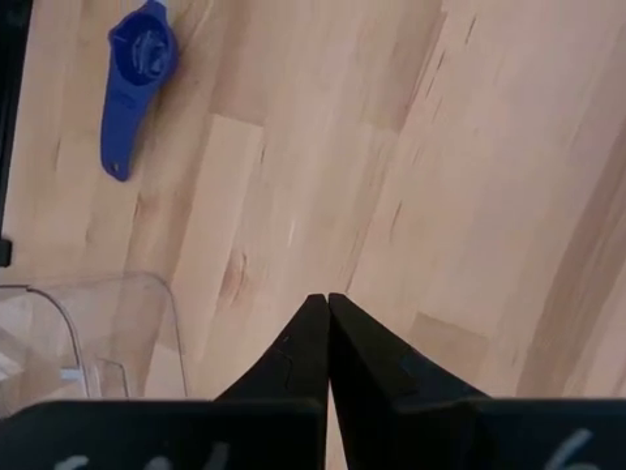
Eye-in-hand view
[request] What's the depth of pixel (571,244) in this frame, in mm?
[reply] 247 mm.
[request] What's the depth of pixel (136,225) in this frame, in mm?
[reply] 337 mm.
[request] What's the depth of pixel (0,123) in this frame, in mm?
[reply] 371 mm.
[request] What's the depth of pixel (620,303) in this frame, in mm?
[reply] 243 mm.
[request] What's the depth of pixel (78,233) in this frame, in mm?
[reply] 357 mm.
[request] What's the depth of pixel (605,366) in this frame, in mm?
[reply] 249 mm.
